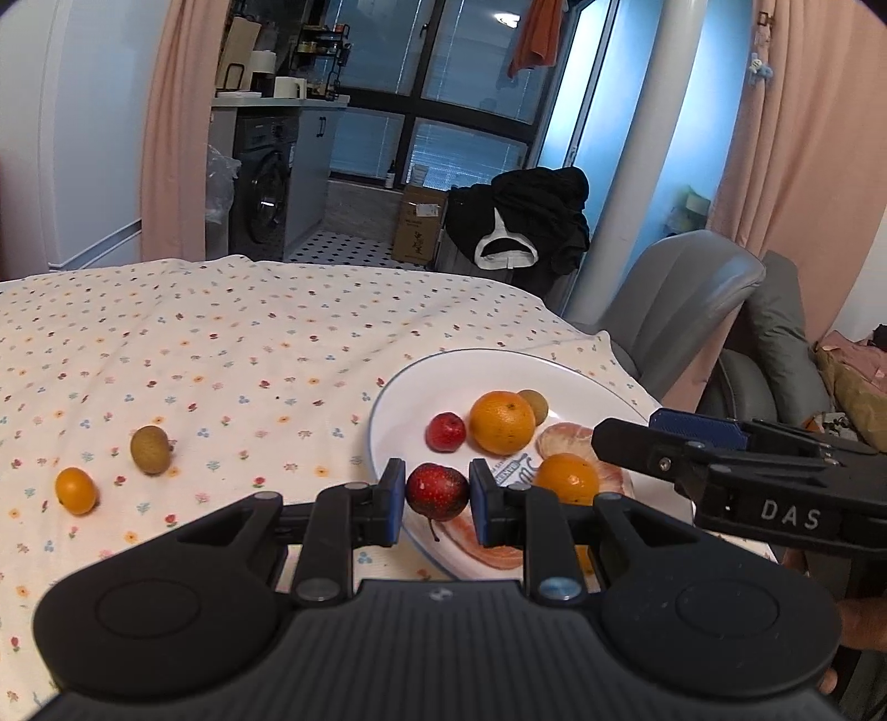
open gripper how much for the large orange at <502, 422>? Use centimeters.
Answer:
About 4.4 centimeters
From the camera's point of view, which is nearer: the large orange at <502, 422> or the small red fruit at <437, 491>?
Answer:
The small red fruit
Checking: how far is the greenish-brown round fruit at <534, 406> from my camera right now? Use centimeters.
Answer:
About 28.3 centimeters
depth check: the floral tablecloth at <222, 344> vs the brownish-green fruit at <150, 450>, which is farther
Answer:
The floral tablecloth
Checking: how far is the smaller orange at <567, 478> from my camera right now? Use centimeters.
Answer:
About 22.1 centimeters
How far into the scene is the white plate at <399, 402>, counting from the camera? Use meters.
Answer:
About 0.248 meters
